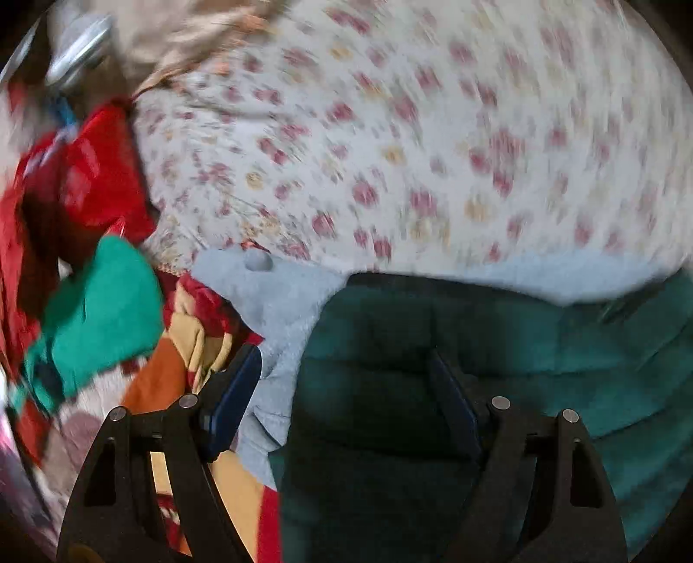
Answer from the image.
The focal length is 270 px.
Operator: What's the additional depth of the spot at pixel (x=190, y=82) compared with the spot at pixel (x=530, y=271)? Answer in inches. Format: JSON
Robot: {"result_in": 2.5}
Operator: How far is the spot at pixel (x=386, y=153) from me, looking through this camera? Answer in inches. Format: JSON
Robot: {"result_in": 10.2}
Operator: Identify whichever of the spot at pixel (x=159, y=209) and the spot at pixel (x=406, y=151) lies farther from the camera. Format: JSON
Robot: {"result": "spot at pixel (x=159, y=209)"}
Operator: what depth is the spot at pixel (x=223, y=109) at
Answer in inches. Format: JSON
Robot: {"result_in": 11.8}
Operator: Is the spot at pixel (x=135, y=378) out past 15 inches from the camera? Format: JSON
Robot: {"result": false}
